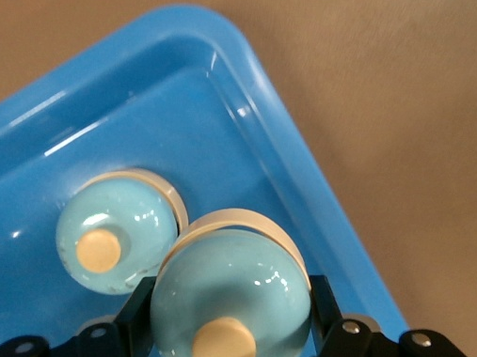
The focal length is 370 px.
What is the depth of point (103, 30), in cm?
19.8
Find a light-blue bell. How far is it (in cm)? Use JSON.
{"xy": [119, 226], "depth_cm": 16.8}
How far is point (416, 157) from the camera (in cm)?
20.2
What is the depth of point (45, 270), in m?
0.209
